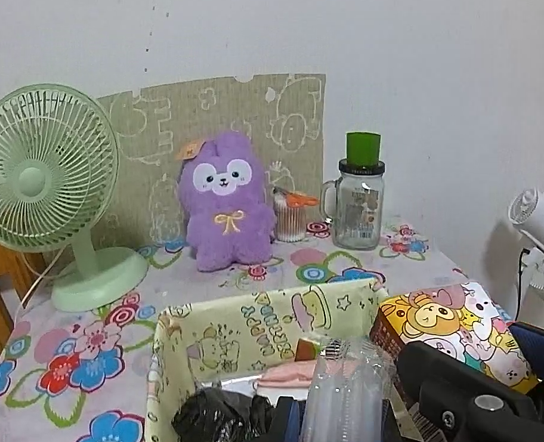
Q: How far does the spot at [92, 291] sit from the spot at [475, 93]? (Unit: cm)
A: 79.3 centimetres.
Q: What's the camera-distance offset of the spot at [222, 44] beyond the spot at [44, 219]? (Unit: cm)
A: 17.4 centimetres.
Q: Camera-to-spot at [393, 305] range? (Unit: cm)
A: 12.4 centimetres.
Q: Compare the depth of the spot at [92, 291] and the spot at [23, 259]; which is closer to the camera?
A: The spot at [92, 291].
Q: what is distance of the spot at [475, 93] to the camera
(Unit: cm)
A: 66.1 centimetres.
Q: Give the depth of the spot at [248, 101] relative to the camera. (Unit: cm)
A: 60.8 centimetres.
